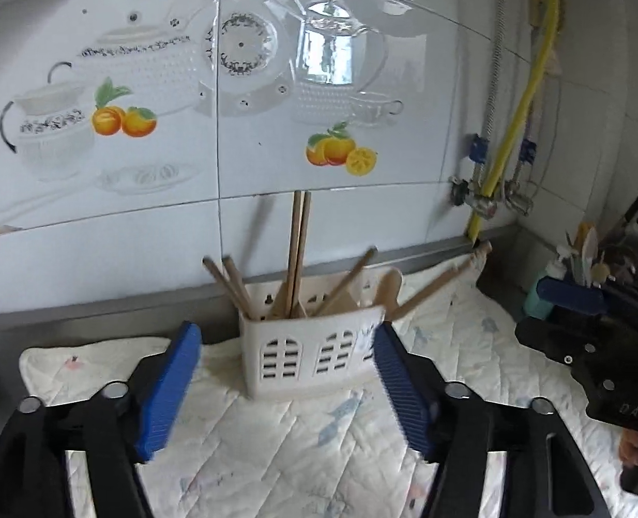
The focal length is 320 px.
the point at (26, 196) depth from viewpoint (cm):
21.6
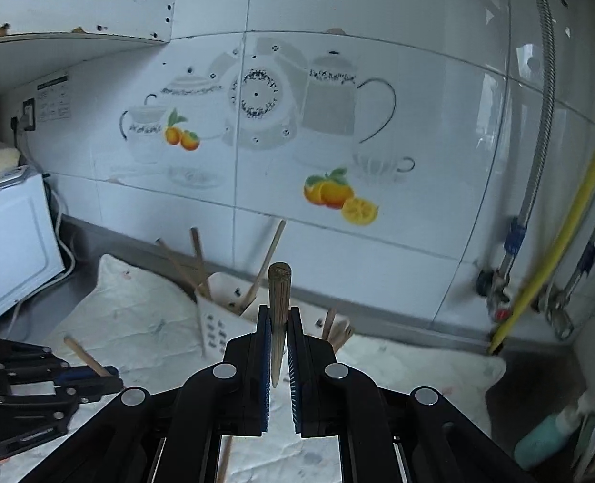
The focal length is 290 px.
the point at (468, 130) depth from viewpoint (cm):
28.5
